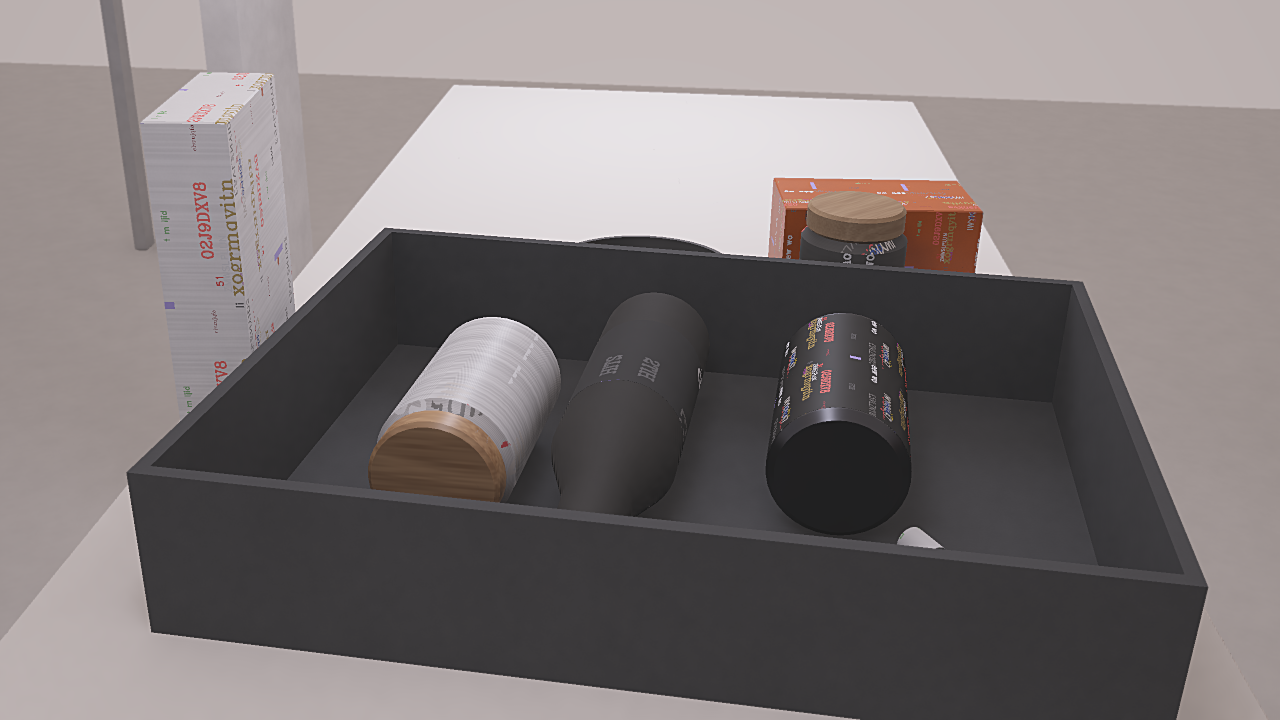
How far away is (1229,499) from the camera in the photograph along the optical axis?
2325 millimetres

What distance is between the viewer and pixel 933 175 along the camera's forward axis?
1173 mm

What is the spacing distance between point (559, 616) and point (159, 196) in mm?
261

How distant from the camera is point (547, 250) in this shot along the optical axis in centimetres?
76.1

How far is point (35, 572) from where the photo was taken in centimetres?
203.0

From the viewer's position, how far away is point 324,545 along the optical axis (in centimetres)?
50.7

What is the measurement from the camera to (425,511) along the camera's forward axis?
1.620ft

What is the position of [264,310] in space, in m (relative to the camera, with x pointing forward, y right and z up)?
(0.642, -0.183, 0.024)

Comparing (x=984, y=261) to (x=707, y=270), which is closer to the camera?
(x=707, y=270)

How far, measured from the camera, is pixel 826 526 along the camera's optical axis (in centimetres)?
60.9

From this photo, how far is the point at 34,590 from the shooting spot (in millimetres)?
1986

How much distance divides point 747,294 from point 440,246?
7.14 inches

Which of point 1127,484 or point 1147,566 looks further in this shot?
point 1127,484

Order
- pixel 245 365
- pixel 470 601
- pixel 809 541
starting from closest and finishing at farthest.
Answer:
pixel 809 541 < pixel 470 601 < pixel 245 365

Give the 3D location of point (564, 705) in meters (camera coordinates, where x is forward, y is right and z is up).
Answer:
(0.504, -0.029, -0.132)

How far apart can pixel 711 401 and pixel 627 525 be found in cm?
26.5

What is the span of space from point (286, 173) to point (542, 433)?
137.9 centimetres
